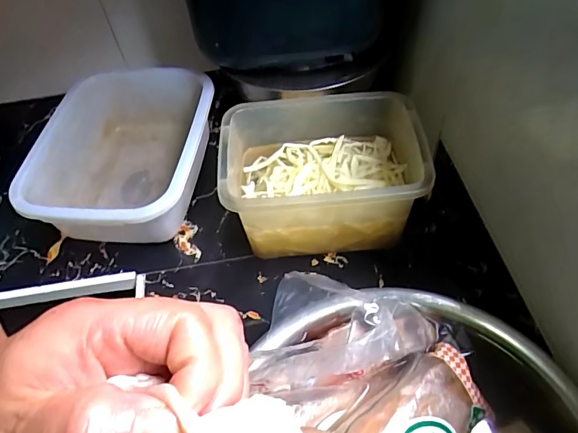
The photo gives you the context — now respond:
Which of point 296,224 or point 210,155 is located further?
point 210,155

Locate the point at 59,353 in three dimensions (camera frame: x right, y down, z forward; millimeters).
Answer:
(-80, 48, 156)

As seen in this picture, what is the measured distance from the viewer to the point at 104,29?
796 mm

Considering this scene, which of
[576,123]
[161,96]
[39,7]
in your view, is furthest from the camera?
[39,7]

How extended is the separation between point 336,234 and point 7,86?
796mm

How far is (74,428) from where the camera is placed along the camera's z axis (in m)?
0.133

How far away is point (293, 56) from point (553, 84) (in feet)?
0.948

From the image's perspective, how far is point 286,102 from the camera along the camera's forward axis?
56.8cm

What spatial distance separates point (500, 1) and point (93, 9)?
65.6 cm

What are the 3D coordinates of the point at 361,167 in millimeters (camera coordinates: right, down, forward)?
(95, -63, 584)

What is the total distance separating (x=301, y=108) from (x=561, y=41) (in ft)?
0.937

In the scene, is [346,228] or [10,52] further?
[10,52]

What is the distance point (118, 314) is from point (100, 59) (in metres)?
0.825

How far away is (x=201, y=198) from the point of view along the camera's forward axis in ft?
2.252

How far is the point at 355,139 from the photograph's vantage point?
0.604 metres

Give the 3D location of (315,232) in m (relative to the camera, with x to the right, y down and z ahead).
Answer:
(0.034, 0.020, 0.563)

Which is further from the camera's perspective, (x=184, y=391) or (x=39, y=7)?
(x=39, y=7)

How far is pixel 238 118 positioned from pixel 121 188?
0.269m

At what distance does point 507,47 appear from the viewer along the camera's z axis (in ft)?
1.451

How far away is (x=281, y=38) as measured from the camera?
1.835ft

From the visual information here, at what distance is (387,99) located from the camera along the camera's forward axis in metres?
0.555

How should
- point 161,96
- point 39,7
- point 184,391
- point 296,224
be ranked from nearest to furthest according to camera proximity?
point 184,391, point 296,224, point 161,96, point 39,7

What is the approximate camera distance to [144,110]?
2.406 feet
